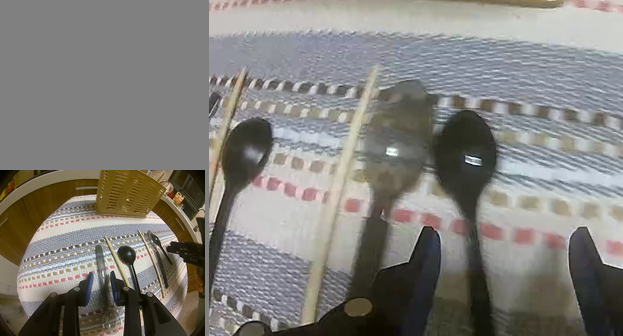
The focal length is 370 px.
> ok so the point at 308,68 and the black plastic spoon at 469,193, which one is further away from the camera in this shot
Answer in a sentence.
Between the point at 308,68 and the black plastic spoon at 469,193, the object deeper in the scene is the point at 308,68.
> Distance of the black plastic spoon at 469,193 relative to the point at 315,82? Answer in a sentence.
The direct distance between the point at 315,82 and the black plastic spoon at 469,193 works out to 4.3 inches.
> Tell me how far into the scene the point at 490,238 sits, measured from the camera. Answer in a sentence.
The point at 490,238 appears at a camera distance of 5.8 inches.
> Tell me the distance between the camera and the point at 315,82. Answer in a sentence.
From the lens, the point at 315,82 is about 7.9 inches away.
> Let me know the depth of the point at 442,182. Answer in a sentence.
The depth at the point at 442,182 is 6.3 inches.
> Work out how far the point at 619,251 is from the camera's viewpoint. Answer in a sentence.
In this image, the depth of the point at 619,251 is roughly 5.1 inches.
